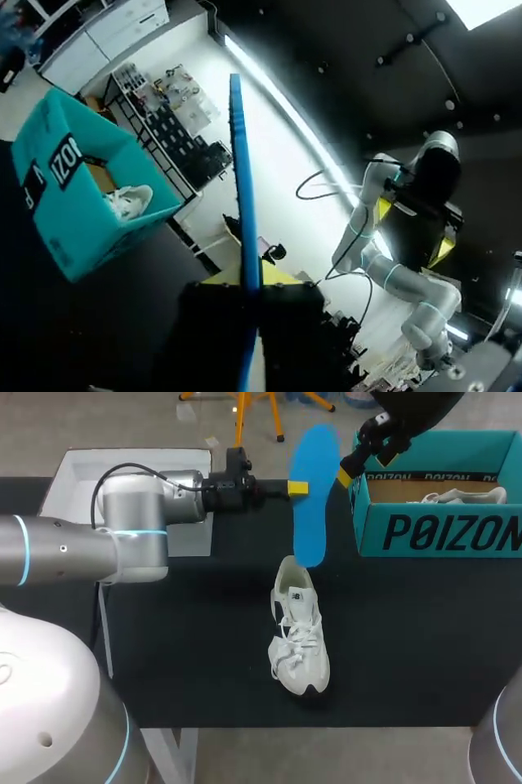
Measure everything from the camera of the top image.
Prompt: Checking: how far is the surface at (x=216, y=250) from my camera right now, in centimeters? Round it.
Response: 312 centimeters.

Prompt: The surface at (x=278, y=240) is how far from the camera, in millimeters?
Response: 3213 millimeters.

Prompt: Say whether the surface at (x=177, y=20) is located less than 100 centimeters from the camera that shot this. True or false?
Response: False.

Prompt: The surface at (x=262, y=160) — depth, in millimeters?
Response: 3127 millimeters.

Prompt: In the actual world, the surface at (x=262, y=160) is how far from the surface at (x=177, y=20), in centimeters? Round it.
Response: 267 centimeters.

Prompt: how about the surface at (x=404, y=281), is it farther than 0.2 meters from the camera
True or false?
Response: True.

